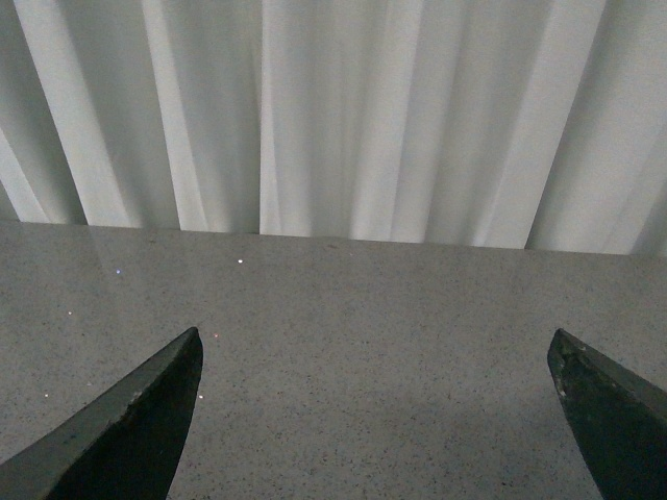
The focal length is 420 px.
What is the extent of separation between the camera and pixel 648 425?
7.1cm

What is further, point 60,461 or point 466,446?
point 466,446

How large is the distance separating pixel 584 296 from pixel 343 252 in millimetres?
342

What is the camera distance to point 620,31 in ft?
1.630

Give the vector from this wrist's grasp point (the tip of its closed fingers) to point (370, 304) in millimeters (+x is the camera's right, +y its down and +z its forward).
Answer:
(39, 40, 429)

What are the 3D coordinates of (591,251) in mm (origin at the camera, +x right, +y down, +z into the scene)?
(416, -7, 665)

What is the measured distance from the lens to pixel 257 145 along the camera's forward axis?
61.9 centimetres

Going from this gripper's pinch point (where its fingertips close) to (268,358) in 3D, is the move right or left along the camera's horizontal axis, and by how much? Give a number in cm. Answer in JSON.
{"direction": "left", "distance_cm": 7.8}

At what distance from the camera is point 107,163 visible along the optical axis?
602 millimetres

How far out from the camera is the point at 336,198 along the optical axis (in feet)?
2.149

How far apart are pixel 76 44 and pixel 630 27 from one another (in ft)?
2.209

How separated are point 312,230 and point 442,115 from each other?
0.263 metres

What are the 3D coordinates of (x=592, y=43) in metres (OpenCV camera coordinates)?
(0.311, -0.256, 0.494)

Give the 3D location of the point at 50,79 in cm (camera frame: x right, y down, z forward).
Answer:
(-36.8, -23.0, 53.7)

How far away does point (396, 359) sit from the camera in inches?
17.75

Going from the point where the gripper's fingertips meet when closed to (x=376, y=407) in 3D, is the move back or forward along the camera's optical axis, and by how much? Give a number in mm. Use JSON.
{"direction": "forward", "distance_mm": 295}

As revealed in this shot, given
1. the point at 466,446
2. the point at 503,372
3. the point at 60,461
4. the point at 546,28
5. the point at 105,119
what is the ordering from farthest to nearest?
the point at 105,119 > the point at 546,28 > the point at 503,372 > the point at 466,446 > the point at 60,461

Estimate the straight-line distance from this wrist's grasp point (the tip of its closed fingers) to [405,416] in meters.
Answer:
0.322

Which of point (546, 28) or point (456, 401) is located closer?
point (456, 401)

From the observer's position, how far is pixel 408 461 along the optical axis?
0.350 metres

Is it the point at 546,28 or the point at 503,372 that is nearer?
the point at 503,372

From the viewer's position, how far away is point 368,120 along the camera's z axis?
56.7 cm

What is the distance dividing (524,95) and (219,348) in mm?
488

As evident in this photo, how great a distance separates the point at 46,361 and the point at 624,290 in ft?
2.393

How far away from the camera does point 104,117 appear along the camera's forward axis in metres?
0.571

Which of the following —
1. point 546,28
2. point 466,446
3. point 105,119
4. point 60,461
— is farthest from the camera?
point 105,119

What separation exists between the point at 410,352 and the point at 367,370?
56 millimetres
